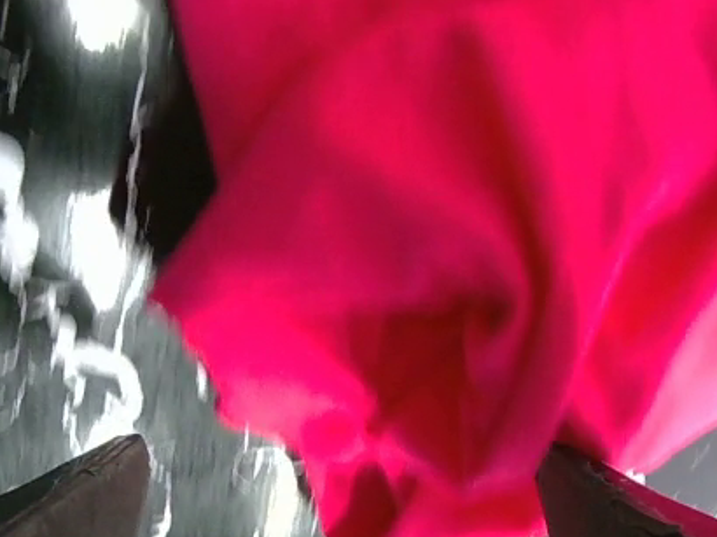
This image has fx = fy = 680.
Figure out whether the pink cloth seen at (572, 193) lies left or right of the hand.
right
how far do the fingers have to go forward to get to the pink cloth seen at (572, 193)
1.8cm
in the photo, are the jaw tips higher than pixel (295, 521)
yes
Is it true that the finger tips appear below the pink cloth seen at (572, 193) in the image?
yes
